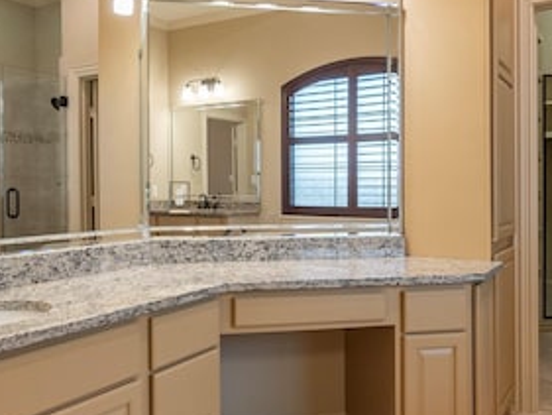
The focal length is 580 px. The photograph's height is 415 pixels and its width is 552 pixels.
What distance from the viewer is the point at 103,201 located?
2.29m

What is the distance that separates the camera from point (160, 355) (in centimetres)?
174

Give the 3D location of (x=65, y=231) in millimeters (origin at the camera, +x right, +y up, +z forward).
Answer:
(-799, -87, 2129)

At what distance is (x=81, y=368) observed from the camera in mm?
1480

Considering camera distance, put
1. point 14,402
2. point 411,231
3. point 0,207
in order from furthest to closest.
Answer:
1. point 411,231
2. point 0,207
3. point 14,402

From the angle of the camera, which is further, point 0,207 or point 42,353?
point 0,207

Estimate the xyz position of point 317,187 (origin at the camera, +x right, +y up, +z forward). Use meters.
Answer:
(0.18, 0.09, 2.66)

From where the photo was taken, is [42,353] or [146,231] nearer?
[42,353]

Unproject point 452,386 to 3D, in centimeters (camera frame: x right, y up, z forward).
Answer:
(66, -67, 226)

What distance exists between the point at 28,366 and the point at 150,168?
1.24 meters

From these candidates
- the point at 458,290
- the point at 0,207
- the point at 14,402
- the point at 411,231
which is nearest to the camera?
the point at 14,402

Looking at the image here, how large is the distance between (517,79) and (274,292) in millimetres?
1717

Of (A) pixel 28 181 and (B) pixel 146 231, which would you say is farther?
(B) pixel 146 231

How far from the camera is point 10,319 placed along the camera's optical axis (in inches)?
65.2

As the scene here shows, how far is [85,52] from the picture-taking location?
2179 mm

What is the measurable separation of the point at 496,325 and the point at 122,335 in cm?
172

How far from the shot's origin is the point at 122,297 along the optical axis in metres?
1.71

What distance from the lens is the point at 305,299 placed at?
210 centimetres

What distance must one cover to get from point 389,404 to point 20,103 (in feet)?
5.80

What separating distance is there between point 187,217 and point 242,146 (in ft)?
1.32

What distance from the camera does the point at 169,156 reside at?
248 centimetres

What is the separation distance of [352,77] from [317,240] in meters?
0.77

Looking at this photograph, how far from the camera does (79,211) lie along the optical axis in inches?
86.4
